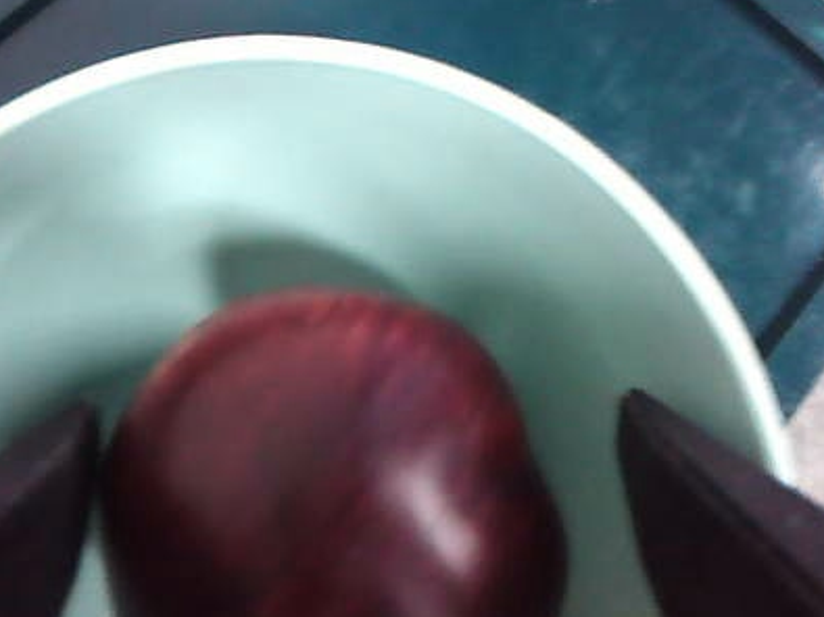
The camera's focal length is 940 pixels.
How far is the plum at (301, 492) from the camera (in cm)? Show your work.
Physical size: about 5.2 cm
Edges: (105, 492), (547, 492)
Size in pixels = 547 - 105 = 442 px
Depth = focal length * physical size / size in pixels = 940 * 5.2 / 442 = 11.1 cm
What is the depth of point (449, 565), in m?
0.101
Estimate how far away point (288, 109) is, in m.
0.137
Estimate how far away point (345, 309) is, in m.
0.116
